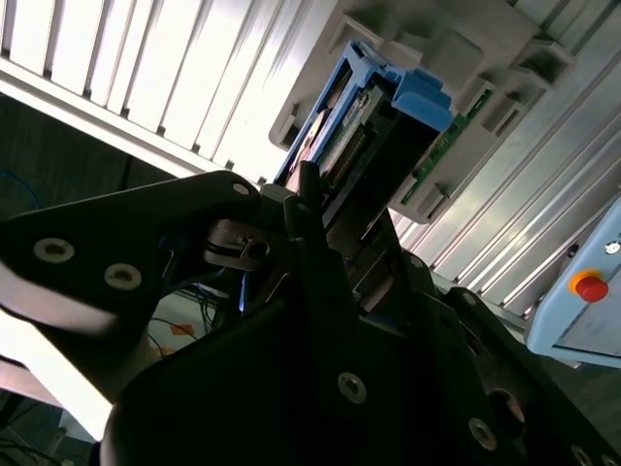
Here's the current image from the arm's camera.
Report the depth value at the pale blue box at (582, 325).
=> 479 millimeters.
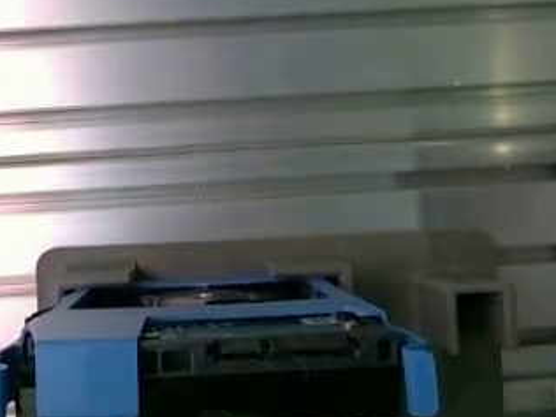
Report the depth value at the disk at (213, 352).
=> 183 millimeters.
